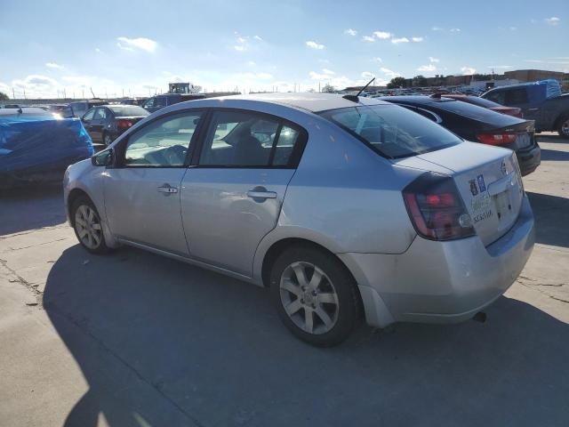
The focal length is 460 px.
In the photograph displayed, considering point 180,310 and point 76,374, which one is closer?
point 76,374

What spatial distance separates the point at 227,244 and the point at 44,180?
19.6 ft

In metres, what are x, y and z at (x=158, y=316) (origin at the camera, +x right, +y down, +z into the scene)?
(-0.97, 0.79, 3.56)

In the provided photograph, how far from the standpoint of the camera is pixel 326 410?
2.45m

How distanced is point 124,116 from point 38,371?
13.0 meters

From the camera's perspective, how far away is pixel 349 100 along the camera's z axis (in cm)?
361

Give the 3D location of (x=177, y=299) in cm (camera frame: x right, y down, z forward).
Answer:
(-89, 72, 383)

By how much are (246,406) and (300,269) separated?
891 millimetres

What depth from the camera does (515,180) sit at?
322cm

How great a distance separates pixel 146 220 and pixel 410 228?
2.42m

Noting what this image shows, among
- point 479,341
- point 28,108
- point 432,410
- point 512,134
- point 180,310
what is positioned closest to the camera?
point 432,410

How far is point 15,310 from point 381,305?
2.96 meters

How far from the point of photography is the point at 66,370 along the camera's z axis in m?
2.89

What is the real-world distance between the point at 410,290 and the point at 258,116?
1.62m

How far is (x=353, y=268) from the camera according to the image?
2.70 metres

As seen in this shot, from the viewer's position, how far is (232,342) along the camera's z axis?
3160mm

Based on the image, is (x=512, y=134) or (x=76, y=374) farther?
(x=512, y=134)

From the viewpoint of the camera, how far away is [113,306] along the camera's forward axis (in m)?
3.74

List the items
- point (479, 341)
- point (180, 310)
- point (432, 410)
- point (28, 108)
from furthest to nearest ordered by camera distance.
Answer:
point (28, 108) > point (180, 310) > point (479, 341) > point (432, 410)

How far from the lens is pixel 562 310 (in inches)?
133

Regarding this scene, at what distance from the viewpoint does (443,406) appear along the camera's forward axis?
2.45 meters

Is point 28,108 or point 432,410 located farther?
point 28,108

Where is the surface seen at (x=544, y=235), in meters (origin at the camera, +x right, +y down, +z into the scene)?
(2.82, 0.24, 4.99)
